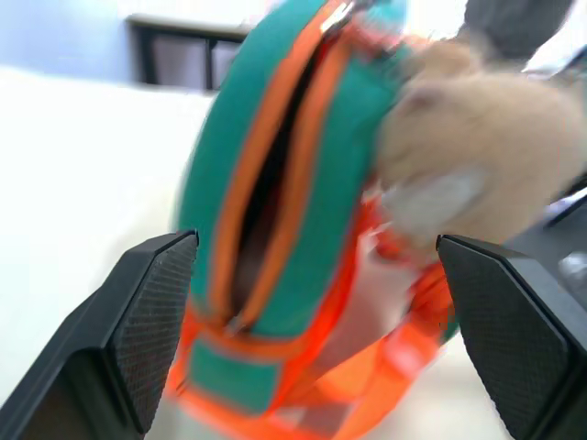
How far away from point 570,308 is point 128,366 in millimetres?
78

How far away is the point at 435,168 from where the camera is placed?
120mm

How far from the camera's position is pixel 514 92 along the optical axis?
0.386 feet

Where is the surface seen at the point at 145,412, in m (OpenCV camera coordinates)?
(-0.029, 0.038, 0.071)

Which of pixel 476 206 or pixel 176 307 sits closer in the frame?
pixel 176 307

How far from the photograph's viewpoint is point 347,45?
0.402ft

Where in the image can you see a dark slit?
(266, 183)

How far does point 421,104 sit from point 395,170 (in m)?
0.023

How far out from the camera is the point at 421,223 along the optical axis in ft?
0.427

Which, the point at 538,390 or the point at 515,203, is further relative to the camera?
the point at 515,203

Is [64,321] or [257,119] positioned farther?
[257,119]

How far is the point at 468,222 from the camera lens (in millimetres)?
125

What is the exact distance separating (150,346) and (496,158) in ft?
0.373

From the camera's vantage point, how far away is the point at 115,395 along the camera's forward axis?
2.43 inches

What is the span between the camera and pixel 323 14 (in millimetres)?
123

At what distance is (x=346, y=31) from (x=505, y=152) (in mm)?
67

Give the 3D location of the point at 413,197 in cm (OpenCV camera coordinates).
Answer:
(4.2, -0.8, 12.7)

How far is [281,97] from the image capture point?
11.7 centimetres
